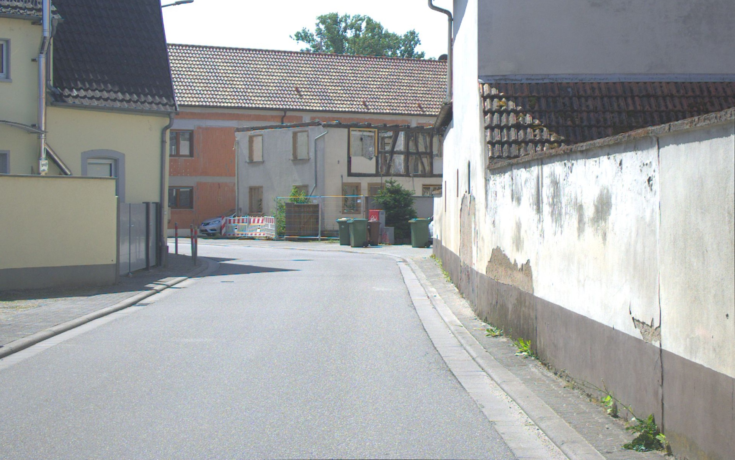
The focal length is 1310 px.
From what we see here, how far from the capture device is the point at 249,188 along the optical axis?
66.5 metres

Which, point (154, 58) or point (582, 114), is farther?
point (154, 58)

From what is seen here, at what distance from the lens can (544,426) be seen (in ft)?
30.6

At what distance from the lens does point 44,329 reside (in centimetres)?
1707

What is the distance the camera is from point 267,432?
898 cm

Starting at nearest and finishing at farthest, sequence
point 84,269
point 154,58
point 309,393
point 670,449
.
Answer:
point 670,449
point 309,393
point 84,269
point 154,58

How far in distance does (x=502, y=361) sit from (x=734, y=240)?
6.62 metres

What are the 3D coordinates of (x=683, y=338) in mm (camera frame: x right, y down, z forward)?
(1841, 650, 7580)

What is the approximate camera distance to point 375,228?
1979 inches

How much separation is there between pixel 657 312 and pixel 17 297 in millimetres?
16162

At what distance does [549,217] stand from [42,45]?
69.0ft

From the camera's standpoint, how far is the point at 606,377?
389 inches

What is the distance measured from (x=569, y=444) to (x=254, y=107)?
63.7 metres

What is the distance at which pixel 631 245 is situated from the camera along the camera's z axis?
8.87 m

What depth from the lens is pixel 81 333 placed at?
55.7 feet

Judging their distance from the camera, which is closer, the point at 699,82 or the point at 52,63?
the point at 699,82

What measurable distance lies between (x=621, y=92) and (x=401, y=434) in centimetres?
901

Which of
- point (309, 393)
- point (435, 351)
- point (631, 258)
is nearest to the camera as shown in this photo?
point (631, 258)

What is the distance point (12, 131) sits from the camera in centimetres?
3036

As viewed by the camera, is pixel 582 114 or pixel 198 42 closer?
pixel 582 114

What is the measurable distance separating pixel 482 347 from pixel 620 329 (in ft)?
16.6

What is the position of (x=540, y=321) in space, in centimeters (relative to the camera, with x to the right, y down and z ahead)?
(173, 94, 1298)

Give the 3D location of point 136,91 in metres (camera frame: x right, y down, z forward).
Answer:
(-5.65, -3.29, 32.41)
